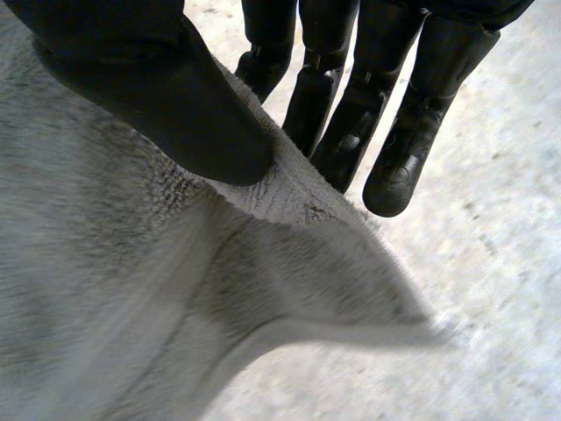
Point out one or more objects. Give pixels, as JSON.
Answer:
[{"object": "towel", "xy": [131, 288]}]

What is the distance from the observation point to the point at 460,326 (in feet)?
1.852

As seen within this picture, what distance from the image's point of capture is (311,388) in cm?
51.5

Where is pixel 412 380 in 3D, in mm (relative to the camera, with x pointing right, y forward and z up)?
(210, 534, -269)

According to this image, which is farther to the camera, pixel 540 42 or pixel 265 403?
pixel 540 42

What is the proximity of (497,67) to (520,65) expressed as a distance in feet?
0.165

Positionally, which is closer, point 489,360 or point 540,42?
point 489,360

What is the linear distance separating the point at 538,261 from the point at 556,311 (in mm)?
85

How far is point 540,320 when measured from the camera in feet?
1.878

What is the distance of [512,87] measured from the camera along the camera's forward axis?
2.303ft

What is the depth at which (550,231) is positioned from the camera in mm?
619

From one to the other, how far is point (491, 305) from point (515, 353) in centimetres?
8.0

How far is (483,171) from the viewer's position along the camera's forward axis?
64.7 centimetres

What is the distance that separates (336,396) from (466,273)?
0.991 ft

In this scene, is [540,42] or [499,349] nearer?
[499,349]

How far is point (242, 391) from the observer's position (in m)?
0.507

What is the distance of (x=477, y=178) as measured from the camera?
2.105 feet

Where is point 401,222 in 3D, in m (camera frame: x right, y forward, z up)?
(0.219, 0.607, -0.026)
